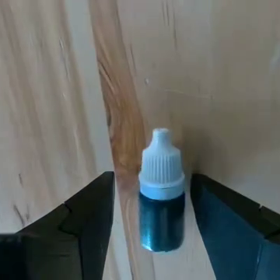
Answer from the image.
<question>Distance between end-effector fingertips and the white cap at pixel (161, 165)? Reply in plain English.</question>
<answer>The distance separating the white cap at pixel (161, 165) from the fingertips is 1.8 cm.</answer>
